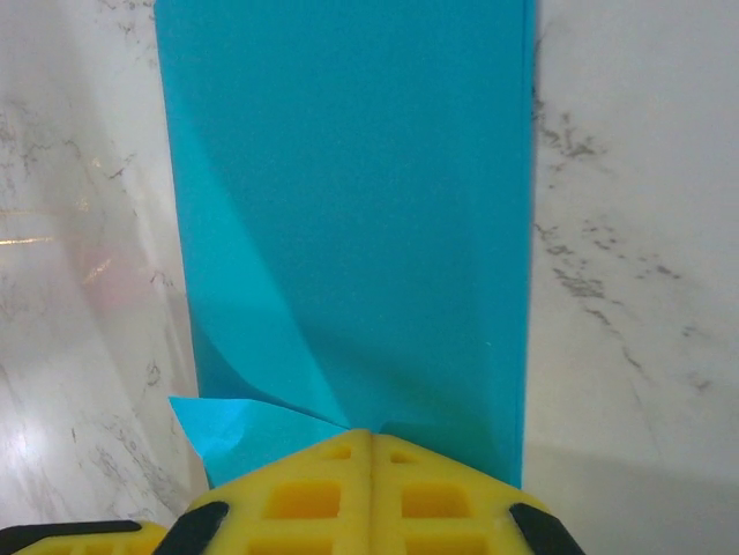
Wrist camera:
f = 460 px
viewer distance to the spot at (301, 52): 91 mm.
distance between the spot at (298, 457) and the spot at (458, 334): 35 mm.
foreground pick, the spot at (211, 481) vs the spot at (417, 419): The spot at (417, 419).
the spot at (486, 476) camera depth: 71 mm.
real distance the spot at (211, 481) to the spot at (40, 538): 51 mm.
the spot at (40, 538) observed depth: 133 mm.
